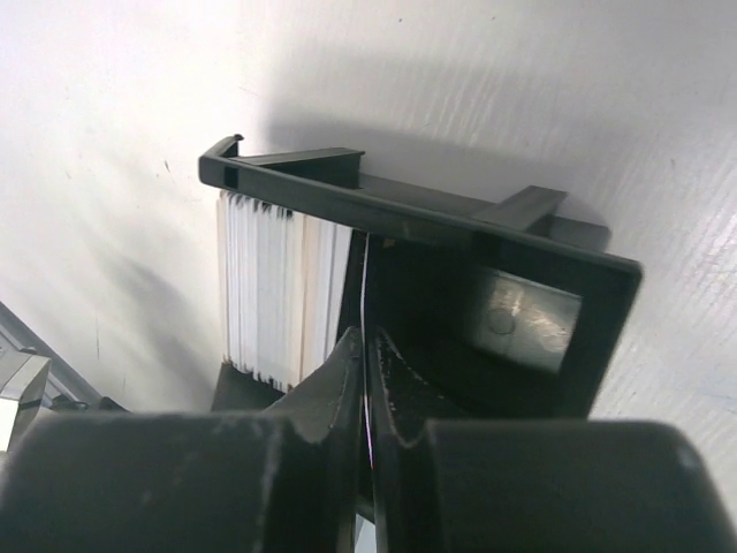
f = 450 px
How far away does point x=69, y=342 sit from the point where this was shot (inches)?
17.7 inches
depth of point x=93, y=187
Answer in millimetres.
345 millimetres
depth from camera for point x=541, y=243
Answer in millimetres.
108 millimetres
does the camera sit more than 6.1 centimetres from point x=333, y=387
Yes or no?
yes
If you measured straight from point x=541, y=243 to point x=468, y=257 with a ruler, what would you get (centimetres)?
1.9 centimetres
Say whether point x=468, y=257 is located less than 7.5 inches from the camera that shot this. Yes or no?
yes
